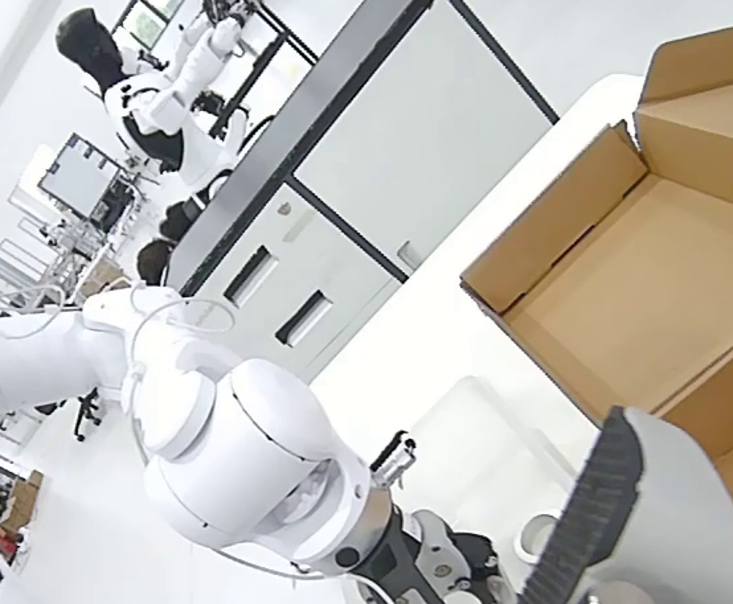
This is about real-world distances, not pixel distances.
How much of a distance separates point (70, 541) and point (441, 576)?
3837 mm

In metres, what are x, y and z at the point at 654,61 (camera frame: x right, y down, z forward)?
(0.268, -0.227, 0.673)

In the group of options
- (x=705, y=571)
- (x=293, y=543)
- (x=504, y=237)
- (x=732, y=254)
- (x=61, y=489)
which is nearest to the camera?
(x=705, y=571)

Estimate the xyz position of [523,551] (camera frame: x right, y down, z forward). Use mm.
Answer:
(122, 195, 489)

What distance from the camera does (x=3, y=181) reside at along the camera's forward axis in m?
5.137

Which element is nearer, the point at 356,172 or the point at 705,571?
the point at 705,571

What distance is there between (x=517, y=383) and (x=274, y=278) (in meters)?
0.548

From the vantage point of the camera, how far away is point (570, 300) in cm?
66.8

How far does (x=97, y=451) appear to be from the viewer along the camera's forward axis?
163.33 inches

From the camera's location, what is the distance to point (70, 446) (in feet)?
15.339

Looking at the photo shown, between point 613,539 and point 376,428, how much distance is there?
0.713 meters

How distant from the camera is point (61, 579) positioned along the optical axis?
3258 millimetres

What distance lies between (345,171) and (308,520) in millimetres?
792

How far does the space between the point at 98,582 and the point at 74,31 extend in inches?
97.74

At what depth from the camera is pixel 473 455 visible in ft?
2.061

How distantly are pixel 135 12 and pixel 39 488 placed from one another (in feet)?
11.326

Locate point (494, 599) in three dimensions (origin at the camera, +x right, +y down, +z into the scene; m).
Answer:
(0.087, 0.205, 0.423)

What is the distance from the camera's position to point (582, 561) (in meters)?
0.083

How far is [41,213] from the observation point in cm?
505.2

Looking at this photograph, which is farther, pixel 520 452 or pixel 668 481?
pixel 520 452

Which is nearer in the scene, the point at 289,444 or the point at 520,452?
the point at 289,444

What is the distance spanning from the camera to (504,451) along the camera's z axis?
600 millimetres

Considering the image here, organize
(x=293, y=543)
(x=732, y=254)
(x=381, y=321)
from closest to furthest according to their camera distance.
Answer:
(x=293, y=543)
(x=732, y=254)
(x=381, y=321)
